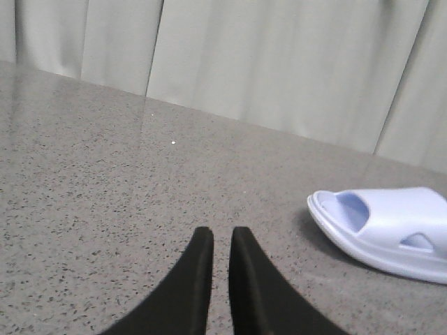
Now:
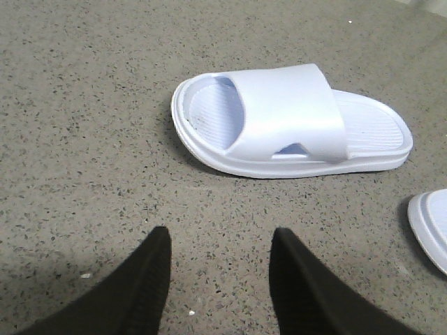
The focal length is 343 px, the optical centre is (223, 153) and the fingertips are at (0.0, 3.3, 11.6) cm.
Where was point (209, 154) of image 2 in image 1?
[342, 234]
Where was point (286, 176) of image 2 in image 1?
[415, 275]
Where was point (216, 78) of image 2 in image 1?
[337, 196]
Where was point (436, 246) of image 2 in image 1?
out of view
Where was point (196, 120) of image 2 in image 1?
[329, 211]
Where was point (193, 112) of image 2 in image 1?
[324, 207]
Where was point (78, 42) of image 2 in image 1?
[234, 175]
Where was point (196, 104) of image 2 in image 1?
[326, 205]
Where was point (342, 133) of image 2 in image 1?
out of view
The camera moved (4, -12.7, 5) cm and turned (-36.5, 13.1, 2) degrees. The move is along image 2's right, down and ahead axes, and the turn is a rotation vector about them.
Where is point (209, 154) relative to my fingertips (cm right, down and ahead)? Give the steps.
Match in image 1: (342, 234)
Lens distortion: small
Without the rotation = (342, 234) rotated by (36.5, -13.1, -2) degrees = (260, 4)
Parallax in y = 4 − 154 = -150 px
Pixels from centre = 4 − 153 = -149 px
Depth = (focal length × move down − pixels from centre × move ahead) ÷ parallax = (343 × (-12.7) − (-149) × 5) ÷ (-150) = (-4356.1 − (-745)) ÷ (-150) = -3611.1 ÷ (-150) = 24.1 cm
Right of the camera = (x − centre x) × depth ÷ focal length = (209 − 223) × 24.1 ÷ 343 = -1.0 cm
Down from the camera = (y − centre y) × depth ÷ focal length = (154 − 153) × 24.1 ÷ 343 = 0.1 cm
Offset = (right, down, depth) − fingertips = (-1.0, 0.1, 24.1) − (0.0, 3.3, 11.6) = (-1.0, -3.2, 12.5) cm
Is that point where the fingertips would close? no
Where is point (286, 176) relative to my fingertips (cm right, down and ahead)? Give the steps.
Match in image 1: (415, 275)
Lens distortion: small
Without the rotation = (415, 275) rotated by (36.5, -13.1, -2) degrees = (319, 42)
Parallax in y = 42 − 176 = -134 px
Pixels from centre = 42 − 153 = -111 px
Depth = (focal length × move down − pixels from centre × move ahead) ÷ parallax = (343 × (-12.7) − (-111) × 5) ÷ (-134) = (-4356.1 − (-555)) ÷ (-134) = -3801.1 ÷ (-134) = 28.4 cm
Right of the camera = (x − centre x) × depth ÷ focal length = (286 − 223) × 28.4 ÷ 343 = 5.2 cm
Down from the camera = (y − centre y) × depth ÷ focal length = (176 − 153) × 28.4 ÷ 343 = 1.9 cm
Offset = (right, down, depth) − fingertips = (5.2, 1.9, 28.4) − (0.0, 3.3, 11.6) = (5.2, -1.4, 16.8) cm
Is that point where the fingertips would close? no
